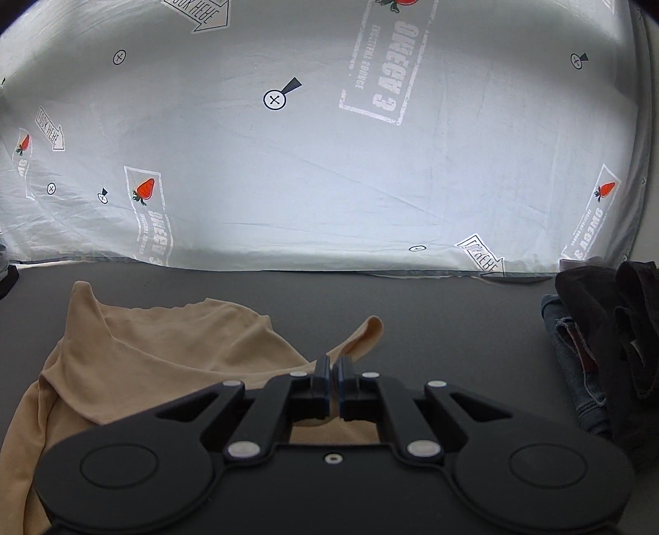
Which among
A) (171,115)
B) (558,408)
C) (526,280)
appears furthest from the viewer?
(526,280)

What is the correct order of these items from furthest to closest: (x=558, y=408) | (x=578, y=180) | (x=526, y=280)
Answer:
(x=526, y=280) > (x=578, y=180) > (x=558, y=408)

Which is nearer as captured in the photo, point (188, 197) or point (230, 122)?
point (230, 122)

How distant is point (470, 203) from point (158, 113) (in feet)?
1.655

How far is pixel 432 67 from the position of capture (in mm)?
308

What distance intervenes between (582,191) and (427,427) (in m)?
0.607

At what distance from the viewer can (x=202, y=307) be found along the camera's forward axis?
41.7cm

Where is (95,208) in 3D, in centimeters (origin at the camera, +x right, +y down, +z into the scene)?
(-48.3, -15.5, 46.1)

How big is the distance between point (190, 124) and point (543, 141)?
0.539 meters

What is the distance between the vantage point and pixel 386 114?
349 mm

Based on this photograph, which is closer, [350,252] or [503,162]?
[503,162]

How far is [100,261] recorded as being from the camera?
535mm

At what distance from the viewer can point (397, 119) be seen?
1.163 ft

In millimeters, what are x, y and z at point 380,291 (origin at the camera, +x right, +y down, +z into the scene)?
(70, 9, 480)

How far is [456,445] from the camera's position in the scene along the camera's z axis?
0.204ft

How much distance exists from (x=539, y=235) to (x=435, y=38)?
0.392m

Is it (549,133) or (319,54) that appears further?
(549,133)

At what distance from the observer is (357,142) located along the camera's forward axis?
0.375 m

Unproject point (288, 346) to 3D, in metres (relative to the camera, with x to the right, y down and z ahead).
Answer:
(-0.057, 0.072, 0.356)

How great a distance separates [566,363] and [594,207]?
37.6 cm

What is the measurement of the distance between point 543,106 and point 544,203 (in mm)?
174

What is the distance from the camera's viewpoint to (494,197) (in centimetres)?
43.0

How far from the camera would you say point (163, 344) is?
34.3 cm
